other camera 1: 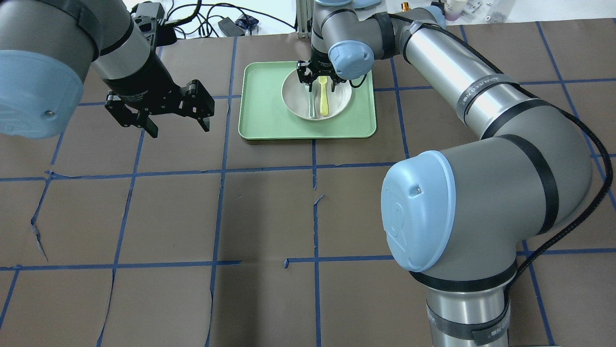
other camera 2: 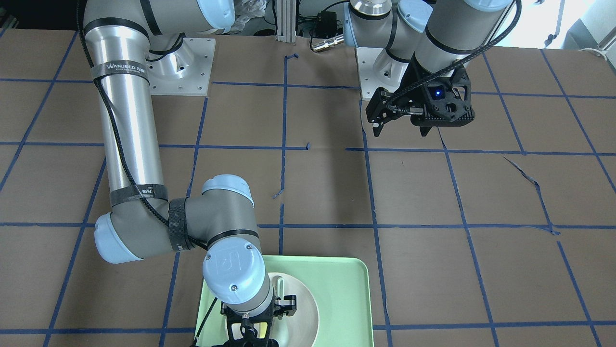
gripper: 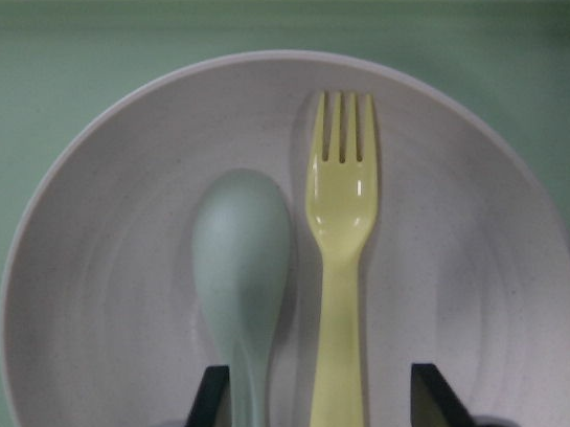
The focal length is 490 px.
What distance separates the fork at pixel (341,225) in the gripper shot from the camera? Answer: ~6.9 inches.
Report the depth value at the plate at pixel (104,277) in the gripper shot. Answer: ~7.3 inches.
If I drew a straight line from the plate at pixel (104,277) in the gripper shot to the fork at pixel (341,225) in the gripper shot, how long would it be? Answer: ~3.6 inches.
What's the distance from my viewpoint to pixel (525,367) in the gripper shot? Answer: ~6.9 inches.
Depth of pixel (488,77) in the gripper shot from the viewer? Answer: ~7.0 inches.
